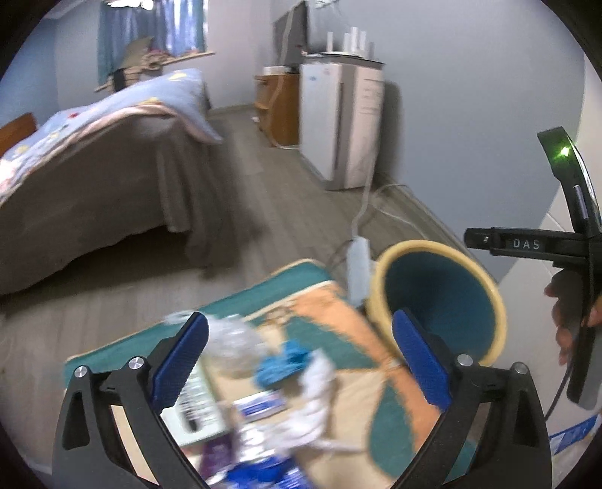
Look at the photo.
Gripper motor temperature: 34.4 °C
please estimate depth for the rug at 331,297
Tell me briefly.
Around 13.3 in.
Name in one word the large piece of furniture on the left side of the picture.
Bed
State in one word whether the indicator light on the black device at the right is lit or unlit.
Lit
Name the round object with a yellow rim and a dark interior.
a waste bin
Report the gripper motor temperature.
34.4 °C
Taking the small box at 196,406 as the reference, how far behind it is point 488,257 in depth? Tell me briefly.
My estimate is 14.9 in.
